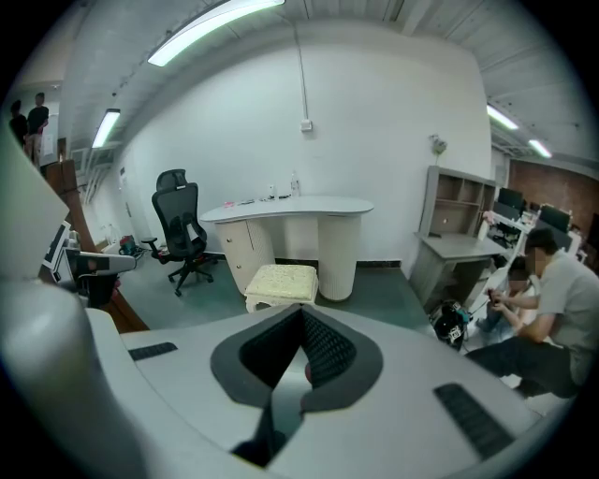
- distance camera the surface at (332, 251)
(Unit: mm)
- 864 mm
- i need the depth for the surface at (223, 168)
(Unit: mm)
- 1180 mm
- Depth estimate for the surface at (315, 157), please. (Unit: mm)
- 1022 mm
